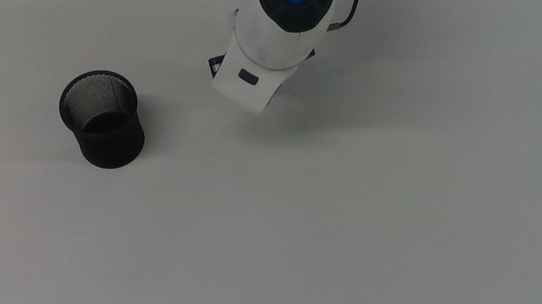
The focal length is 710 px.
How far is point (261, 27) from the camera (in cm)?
63.0
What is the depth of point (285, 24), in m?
0.620
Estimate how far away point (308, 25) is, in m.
0.625
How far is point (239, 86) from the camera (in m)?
0.751
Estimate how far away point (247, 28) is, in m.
0.657
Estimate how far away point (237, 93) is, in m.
0.752
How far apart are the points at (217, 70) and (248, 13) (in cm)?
12.4
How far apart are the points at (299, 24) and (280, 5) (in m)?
0.024
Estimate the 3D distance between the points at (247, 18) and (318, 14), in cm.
6.6
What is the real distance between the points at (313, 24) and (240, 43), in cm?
12.0
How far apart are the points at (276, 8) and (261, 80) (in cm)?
14.5
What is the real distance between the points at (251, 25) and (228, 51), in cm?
10.5
